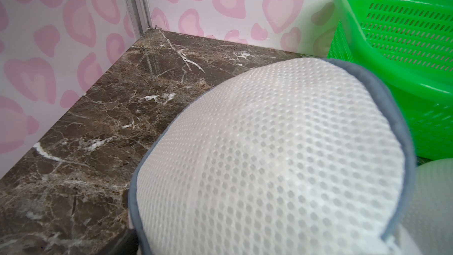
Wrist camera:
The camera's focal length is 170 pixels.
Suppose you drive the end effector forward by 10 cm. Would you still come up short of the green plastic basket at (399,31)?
yes
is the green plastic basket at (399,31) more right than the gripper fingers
yes
